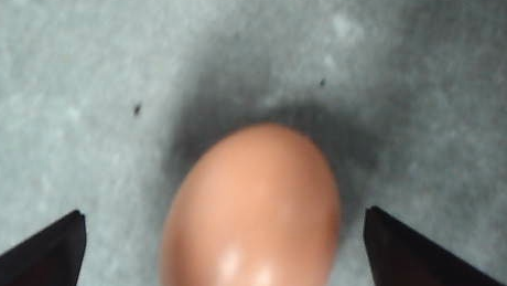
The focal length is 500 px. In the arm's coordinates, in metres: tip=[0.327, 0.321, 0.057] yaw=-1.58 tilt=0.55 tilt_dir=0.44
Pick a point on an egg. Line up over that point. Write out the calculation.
Egg: at (251, 243)
Spot straight below the gripper: (228, 225)
Offset right in the image: about 0.008 m
Offset up in the image: about -0.003 m
Image right, in the arm's axes = (cos(yaw), sin(yaw)) = (cos(-1.58), sin(-1.58)) = (-0.009, -1.000)
Image up, in the arm's axes = (-sin(yaw), cos(yaw)) = (1.000, -0.009)
Move = offset right * image right + offset up * image up = 0.008 * (-0.009, -1.000) + (-0.003) * (1.000, -0.009) = (-0.003, -0.008) m
Goal = tip + move = (0.327, 0.321) + (-0.003, -0.008) = (0.324, 0.313) m
Length of the move = sqrt((-0.003)^2 + (-0.008)^2) = 0.009 m
Already lined up (within 0.02 m)? 0.009 < 0.02, so yes
